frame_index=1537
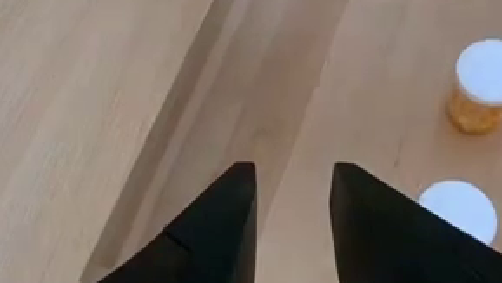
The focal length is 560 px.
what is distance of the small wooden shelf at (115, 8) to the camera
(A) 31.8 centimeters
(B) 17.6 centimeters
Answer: A
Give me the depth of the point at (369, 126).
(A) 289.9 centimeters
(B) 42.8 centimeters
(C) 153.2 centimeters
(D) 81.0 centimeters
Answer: B
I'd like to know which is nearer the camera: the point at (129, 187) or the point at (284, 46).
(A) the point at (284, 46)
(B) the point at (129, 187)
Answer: B
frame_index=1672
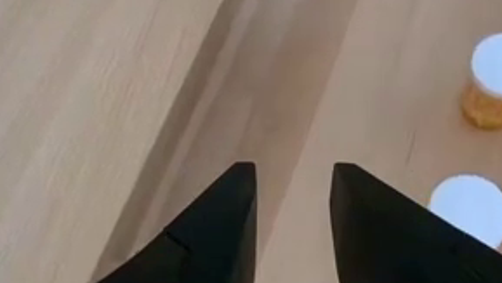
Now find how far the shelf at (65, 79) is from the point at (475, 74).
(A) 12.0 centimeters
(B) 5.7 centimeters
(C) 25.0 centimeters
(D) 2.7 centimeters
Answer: C
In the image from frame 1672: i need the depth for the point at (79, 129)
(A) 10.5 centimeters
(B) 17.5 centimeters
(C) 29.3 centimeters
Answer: C
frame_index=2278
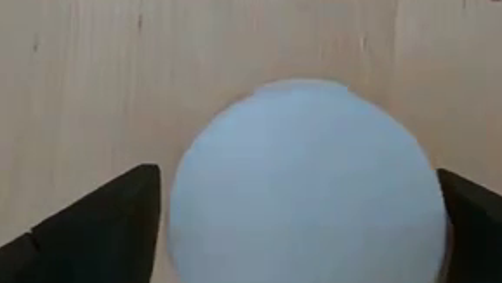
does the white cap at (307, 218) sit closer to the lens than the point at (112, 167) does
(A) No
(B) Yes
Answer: B
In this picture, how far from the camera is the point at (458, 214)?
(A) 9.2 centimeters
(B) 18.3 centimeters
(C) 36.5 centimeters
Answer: A
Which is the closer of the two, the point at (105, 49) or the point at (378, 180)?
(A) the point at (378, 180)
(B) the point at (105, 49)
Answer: A
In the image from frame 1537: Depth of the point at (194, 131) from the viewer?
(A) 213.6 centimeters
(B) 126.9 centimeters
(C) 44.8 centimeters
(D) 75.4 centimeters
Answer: C
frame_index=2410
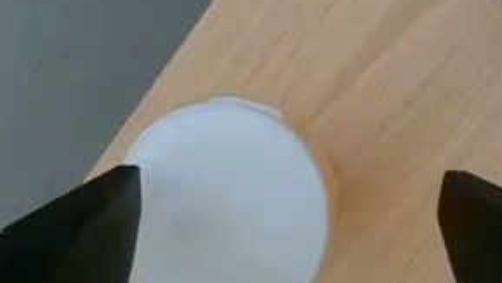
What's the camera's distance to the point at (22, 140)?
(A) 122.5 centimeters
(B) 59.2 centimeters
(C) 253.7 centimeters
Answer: A
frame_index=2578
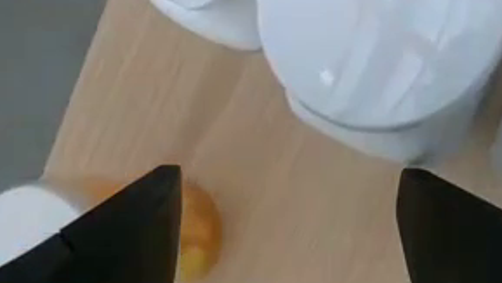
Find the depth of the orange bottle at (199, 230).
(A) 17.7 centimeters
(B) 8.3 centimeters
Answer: A
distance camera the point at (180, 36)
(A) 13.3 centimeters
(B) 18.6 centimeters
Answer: B
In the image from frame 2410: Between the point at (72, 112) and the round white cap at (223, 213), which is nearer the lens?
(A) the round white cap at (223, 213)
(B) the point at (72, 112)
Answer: A
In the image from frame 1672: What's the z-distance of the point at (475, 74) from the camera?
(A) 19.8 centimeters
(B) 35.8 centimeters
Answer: B
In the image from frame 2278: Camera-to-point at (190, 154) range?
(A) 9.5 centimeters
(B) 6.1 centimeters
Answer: A
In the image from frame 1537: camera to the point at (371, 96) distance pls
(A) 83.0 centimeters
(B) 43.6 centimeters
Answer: B
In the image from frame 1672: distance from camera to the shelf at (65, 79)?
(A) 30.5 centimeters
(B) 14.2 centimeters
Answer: A
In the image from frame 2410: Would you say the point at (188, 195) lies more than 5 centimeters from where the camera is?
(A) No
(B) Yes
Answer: B
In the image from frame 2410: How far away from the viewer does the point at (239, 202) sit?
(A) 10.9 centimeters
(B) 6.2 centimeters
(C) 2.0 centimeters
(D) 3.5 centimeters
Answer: A
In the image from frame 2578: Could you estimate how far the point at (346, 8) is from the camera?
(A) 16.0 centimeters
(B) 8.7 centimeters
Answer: B
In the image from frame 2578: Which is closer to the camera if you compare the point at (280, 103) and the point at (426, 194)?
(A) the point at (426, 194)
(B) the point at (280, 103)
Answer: A
